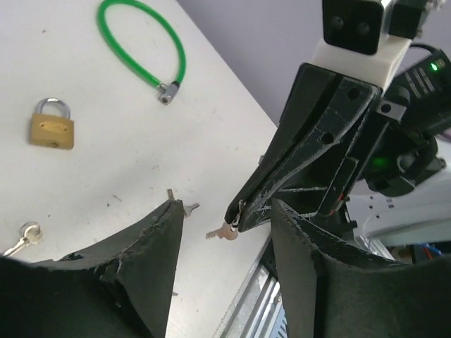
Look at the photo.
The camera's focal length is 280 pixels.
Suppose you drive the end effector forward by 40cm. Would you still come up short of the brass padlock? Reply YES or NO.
NO.
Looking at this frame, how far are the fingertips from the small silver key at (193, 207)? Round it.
~31cm.
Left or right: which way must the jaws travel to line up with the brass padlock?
Left.
